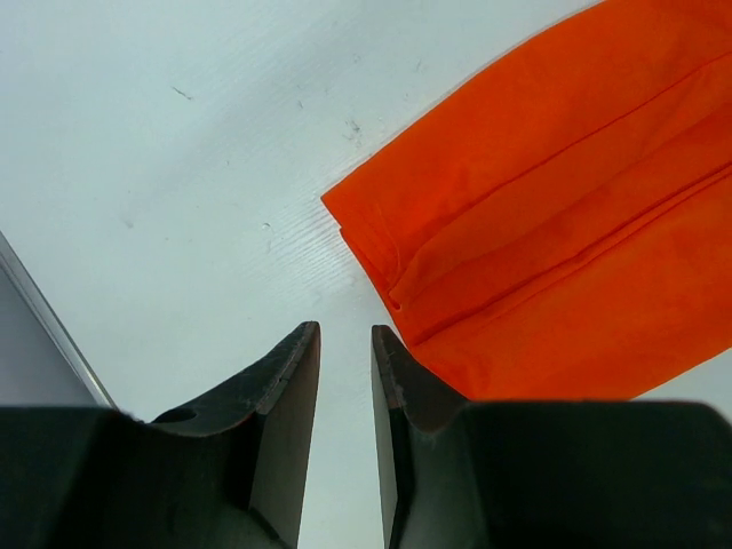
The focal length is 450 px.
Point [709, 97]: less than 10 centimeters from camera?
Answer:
no
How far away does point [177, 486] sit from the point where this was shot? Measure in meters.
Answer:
Its depth is about 0.046 meters.
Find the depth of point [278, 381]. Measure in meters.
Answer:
The depth is 0.093 meters.
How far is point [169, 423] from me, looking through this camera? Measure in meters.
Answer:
It's about 0.067 meters away.
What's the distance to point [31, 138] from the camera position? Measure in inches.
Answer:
13.6 inches or so.
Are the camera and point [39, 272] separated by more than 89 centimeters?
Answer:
no
